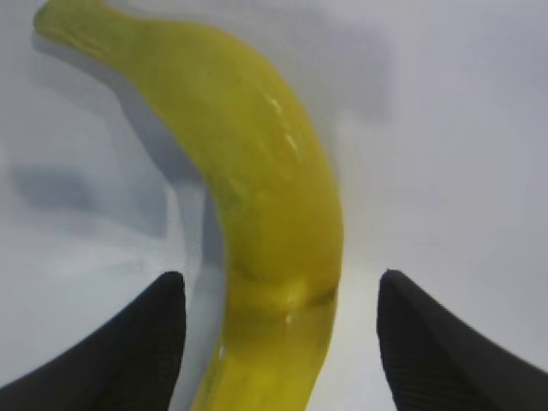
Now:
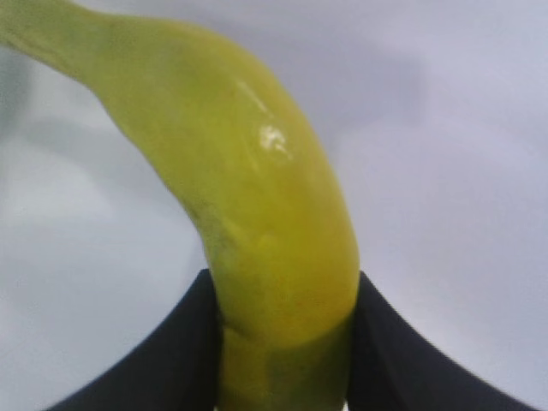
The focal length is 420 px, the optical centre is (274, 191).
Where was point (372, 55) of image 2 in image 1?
out of view
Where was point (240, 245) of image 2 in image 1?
moved
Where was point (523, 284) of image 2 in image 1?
[396, 147]
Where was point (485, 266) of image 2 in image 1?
[350, 131]
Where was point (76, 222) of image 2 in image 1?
out of view
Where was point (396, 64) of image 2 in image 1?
out of view
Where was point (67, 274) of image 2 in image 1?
out of view
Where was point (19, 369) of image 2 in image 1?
out of view
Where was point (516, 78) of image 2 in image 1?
out of view
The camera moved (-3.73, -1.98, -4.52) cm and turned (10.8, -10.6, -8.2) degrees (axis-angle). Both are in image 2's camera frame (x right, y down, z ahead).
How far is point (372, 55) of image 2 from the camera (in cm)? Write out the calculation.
In image 1: out of view, so can't triangulate
Estimated depth ≈ 16.9 cm
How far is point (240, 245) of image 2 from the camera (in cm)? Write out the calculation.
In image 1: it moved, so can't triangulate
Estimated depth ≈ 8.8 cm
